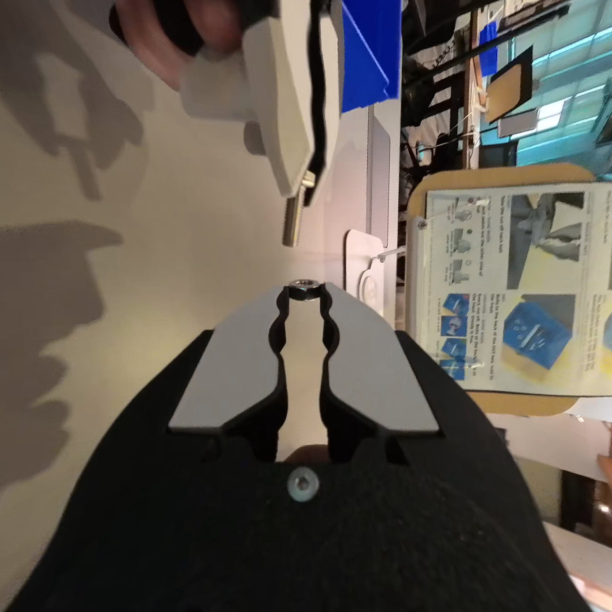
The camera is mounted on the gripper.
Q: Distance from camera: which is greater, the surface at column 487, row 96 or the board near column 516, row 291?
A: the surface at column 487, row 96
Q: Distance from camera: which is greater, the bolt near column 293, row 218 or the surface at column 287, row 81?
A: the bolt near column 293, row 218
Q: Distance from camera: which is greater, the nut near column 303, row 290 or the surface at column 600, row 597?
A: the surface at column 600, row 597
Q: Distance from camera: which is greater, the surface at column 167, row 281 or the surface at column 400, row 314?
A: the surface at column 400, row 314
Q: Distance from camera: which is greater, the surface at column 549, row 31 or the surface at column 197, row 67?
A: the surface at column 549, row 31
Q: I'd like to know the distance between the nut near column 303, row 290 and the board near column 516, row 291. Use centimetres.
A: 36.3 centimeters
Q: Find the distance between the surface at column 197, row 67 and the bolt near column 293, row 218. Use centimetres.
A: 7.5 centimeters
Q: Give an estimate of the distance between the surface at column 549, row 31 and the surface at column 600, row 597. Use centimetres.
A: 850.5 centimeters
